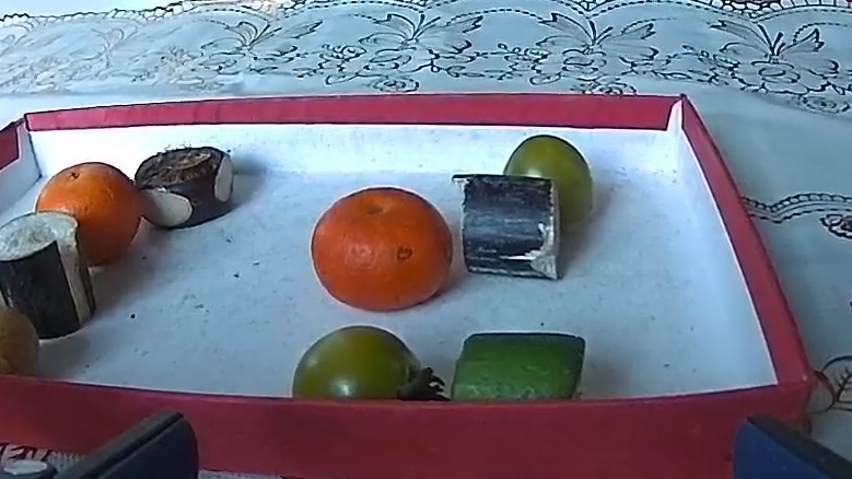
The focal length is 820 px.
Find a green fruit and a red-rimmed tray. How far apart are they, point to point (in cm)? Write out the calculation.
Green fruit: pixel (546, 156), depth: about 29.1 cm
Red-rimmed tray: pixel (674, 300), depth: about 26.1 cm
Offset across the image: about 6.3 cm
Depth offset = 29.1 - 26.1 = 3.0 cm
Straight-line distance = sqrt(offset across the image^2 + depth offset^2) = sqrt(6.3^2 + 3.0^2) = 7.0 cm
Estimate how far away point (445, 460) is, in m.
0.188
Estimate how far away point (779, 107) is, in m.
0.408
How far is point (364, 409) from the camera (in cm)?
17.8
